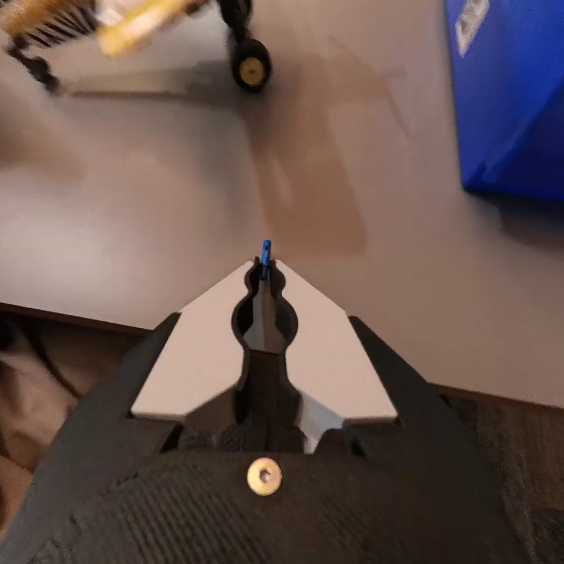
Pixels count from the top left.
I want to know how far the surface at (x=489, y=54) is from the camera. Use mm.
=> Approximately 178 mm.
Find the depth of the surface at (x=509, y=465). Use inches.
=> About 29.6 in from the camera.
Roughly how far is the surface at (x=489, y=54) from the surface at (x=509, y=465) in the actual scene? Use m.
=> About 0.963 m.
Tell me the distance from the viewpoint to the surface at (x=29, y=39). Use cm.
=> Estimated at 19.2 cm.
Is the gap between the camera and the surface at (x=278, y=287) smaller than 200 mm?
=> Yes.
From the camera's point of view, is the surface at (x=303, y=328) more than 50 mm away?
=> Yes.
